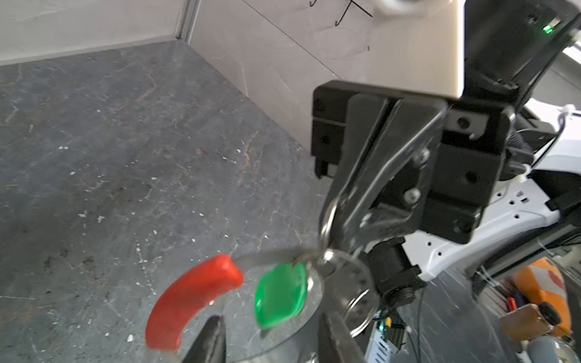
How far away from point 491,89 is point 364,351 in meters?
0.46

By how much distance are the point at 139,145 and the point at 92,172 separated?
3.98 inches

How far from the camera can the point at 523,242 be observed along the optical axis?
2.390 feet

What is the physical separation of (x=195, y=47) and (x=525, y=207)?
88.2 cm

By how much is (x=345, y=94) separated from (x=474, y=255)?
786mm

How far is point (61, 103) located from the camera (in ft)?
1.75

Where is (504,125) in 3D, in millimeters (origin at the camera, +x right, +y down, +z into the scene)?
(103, -26, 153)

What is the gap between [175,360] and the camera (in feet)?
1.31

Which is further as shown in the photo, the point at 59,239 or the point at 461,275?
the point at 461,275

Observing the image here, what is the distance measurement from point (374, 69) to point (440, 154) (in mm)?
55

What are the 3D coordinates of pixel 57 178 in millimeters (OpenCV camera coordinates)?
(-359, -5, 454)

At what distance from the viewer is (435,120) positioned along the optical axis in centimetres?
14.4

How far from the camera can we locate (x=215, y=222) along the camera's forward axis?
0.55 meters

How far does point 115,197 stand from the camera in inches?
18.97

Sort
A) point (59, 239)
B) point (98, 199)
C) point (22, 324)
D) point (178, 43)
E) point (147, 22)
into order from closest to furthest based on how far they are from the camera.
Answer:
point (22, 324) < point (59, 239) < point (98, 199) < point (147, 22) < point (178, 43)

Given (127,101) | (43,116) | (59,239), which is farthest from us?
(127,101)

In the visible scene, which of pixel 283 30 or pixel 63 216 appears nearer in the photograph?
pixel 63 216

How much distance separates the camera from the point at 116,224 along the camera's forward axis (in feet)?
1.51

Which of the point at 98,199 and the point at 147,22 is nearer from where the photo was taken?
the point at 98,199

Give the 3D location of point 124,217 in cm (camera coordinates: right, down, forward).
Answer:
(-26.1, 5.0, 47.3)

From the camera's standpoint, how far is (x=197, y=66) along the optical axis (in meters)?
0.82

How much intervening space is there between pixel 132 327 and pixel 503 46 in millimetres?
465

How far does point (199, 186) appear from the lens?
0.58 m
